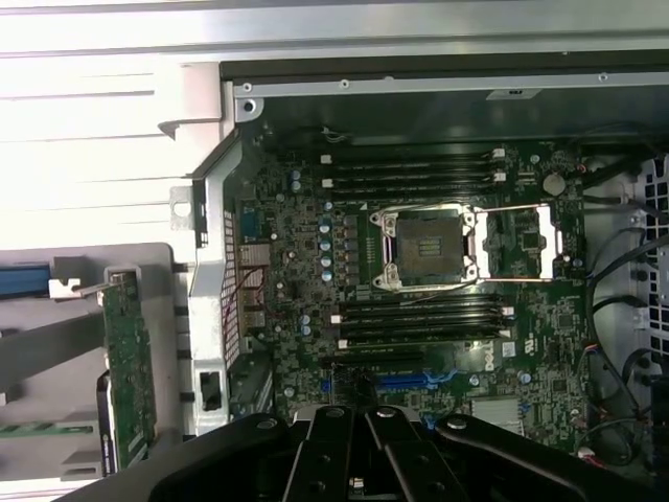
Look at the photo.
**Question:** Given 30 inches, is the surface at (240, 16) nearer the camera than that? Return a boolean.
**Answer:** True

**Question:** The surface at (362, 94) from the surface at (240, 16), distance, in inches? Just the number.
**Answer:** 9.1

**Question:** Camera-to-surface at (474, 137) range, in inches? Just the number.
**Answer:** 13.9

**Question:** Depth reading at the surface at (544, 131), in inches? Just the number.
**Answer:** 13.5

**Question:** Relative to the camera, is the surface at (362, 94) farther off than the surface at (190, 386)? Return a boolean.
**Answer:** False

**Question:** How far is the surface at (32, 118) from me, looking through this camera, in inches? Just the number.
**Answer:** 14.7

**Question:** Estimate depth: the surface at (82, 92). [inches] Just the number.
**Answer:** 14.7

